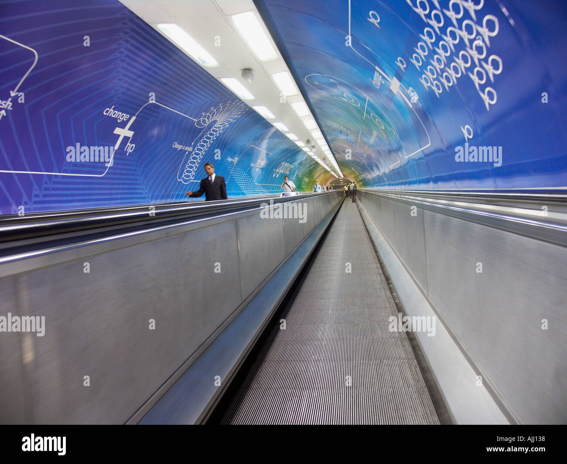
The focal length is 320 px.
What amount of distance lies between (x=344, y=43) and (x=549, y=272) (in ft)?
21.2

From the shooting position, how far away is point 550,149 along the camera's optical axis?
9.97ft

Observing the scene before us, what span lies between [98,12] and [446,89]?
243 inches

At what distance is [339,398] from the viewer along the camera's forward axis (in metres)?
2.27

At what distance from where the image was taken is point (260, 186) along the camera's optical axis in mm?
21625

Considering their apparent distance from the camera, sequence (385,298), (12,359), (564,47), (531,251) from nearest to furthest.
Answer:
1. (12,359)
2. (531,251)
3. (564,47)
4. (385,298)

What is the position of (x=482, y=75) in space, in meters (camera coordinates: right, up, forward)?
(2.38, 1.87, 3.79)

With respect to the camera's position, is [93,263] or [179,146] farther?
[179,146]

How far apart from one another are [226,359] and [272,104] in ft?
33.5

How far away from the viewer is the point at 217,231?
300 cm

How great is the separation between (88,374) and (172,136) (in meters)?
10.5

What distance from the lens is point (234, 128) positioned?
539 inches

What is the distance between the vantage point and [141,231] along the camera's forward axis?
1882 millimetres

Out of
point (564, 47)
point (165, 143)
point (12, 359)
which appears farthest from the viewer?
point (165, 143)

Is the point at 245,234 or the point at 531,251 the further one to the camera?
the point at 245,234

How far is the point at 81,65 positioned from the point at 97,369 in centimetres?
723

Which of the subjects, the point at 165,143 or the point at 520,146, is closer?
the point at 520,146

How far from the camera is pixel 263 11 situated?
225 inches

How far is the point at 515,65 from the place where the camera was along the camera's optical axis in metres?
3.17

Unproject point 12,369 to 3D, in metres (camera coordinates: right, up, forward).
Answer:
(-0.96, -0.48, 1.12)

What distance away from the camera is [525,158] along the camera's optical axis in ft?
11.3

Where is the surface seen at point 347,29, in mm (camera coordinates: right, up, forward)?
(1174, 3694, 5785)

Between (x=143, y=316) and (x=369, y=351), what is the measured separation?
6.65 ft
